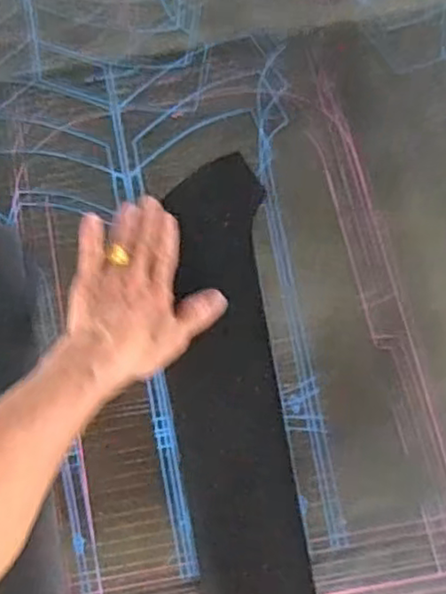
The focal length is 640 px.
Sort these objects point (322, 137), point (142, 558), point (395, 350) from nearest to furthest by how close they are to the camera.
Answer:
point (142, 558), point (395, 350), point (322, 137)

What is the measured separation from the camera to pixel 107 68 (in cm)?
64.7

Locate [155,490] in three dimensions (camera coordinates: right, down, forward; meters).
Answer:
(-0.056, 0.159, 0.507)

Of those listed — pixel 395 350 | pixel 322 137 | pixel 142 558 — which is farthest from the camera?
pixel 322 137

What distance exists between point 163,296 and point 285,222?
141mm

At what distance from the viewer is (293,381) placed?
547mm

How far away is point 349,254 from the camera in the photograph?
0.598m

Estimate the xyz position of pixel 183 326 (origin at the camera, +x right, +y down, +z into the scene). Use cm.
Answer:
(-3.6, 2.7, 54.0)

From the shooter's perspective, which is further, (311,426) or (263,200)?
(263,200)

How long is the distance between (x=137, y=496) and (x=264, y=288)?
0.690ft

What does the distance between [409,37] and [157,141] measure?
0.273 m

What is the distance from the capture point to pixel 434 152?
0.633 meters

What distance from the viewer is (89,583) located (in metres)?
0.477

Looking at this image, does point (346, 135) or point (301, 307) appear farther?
point (346, 135)

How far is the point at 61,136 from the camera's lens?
0.622 m

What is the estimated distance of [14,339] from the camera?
54.5 cm

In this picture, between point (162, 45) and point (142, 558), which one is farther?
point (162, 45)

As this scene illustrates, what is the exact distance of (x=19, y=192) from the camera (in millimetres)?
594

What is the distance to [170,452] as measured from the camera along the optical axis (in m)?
0.519

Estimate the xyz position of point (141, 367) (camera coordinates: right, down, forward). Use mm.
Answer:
(-66, 57, 501)

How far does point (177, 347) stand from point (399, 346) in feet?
0.625

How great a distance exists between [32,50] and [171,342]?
0.343 m

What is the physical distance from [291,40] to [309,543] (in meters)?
0.480
